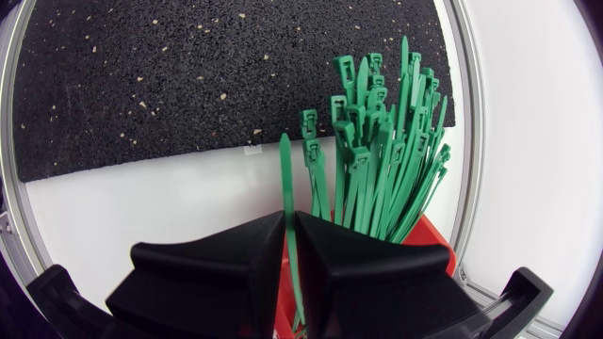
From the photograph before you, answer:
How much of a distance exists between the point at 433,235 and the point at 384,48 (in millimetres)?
194

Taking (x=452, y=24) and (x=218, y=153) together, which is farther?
(x=452, y=24)

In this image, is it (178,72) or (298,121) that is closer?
(178,72)

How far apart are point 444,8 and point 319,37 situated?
0.346 meters

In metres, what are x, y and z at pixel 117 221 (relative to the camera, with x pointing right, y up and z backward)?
(-0.153, -0.055, -0.134)

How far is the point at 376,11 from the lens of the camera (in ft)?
0.619

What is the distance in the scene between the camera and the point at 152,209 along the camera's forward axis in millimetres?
147

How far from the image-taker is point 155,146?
0.136m

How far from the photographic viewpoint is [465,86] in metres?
0.291

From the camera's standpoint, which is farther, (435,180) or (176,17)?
(435,180)

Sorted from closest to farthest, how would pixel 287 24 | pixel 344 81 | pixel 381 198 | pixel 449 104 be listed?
pixel 344 81 < pixel 381 198 < pixel 287 24 < pixel 449 104

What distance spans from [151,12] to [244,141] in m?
0.139

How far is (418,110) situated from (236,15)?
0.497 ft

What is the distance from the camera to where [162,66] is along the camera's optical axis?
0.128 meters

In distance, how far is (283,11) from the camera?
15.5 centimetres

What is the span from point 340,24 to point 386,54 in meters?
0.064

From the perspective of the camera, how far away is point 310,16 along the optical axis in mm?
164

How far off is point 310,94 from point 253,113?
0.051 m

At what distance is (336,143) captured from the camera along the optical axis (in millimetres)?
99

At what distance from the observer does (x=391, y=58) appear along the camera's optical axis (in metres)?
0.203

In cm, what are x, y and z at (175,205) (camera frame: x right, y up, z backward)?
(-9.6, -3.8, -15.4)

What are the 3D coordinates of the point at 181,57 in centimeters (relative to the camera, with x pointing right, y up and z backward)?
(-8.4, 7.6, -13.3)

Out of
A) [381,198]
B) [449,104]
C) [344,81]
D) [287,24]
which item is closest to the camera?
[344,81]
